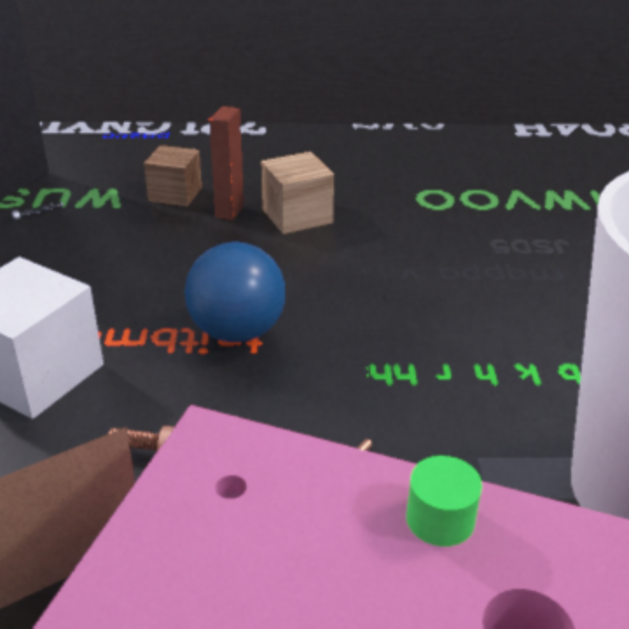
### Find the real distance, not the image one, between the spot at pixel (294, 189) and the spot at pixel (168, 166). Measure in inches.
2.7

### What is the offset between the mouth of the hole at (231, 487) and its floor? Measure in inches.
0.2

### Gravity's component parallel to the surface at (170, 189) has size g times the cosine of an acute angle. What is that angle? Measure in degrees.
0

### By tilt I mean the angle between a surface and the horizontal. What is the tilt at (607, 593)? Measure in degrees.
0

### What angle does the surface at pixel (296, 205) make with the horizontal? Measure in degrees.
90

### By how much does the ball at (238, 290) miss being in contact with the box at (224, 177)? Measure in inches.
2.8

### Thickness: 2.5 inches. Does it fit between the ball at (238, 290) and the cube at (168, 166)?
Yes

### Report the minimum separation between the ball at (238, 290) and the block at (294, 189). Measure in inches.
2.4

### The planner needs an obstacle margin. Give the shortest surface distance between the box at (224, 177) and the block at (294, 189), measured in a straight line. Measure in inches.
0.4

